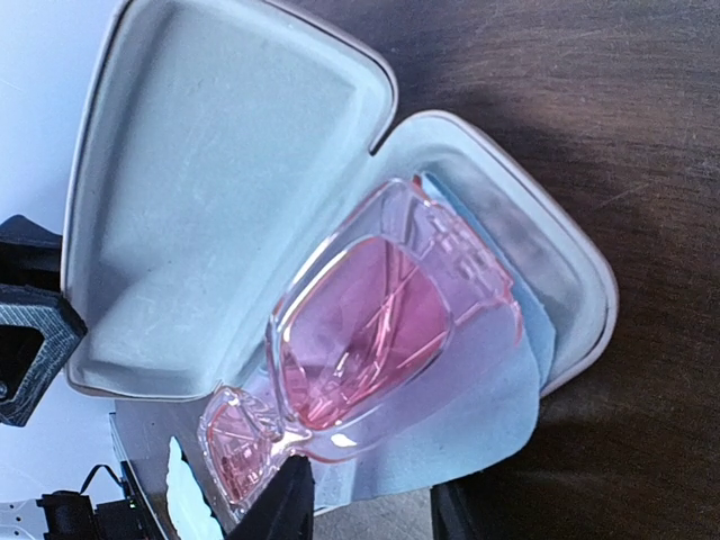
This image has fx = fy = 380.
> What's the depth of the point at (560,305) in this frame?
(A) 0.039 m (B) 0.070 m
(B) 0.070 m
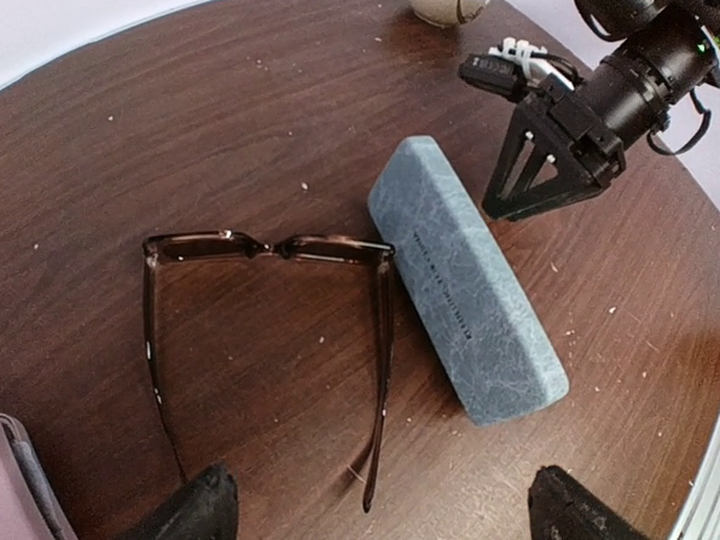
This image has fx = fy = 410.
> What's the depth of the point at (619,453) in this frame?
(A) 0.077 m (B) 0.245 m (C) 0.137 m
(B) 0.245 m
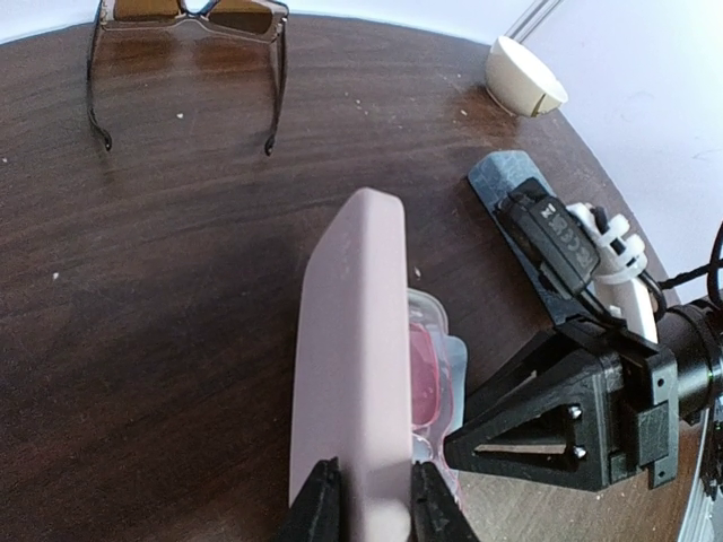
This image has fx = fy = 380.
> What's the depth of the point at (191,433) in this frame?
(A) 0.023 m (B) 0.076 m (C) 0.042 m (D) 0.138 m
(D) 0.138 m
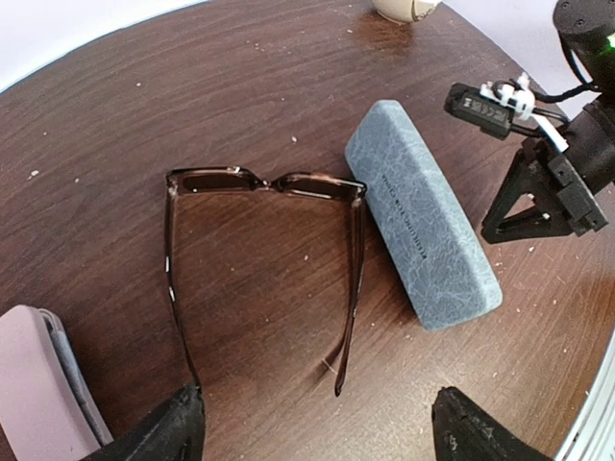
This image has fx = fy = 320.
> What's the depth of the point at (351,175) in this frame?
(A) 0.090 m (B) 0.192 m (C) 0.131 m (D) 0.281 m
(D) 0.281 m
